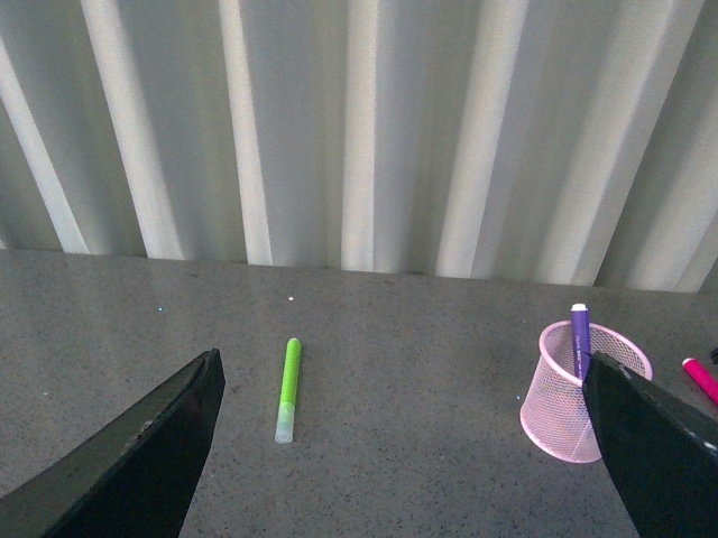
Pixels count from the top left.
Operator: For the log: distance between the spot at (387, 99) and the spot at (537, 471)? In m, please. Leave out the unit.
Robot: 0.427
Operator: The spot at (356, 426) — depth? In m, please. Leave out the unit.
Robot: 0.428
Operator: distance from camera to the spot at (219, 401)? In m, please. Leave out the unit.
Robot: 0.100
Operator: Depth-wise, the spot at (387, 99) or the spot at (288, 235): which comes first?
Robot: spot at (387, 99)
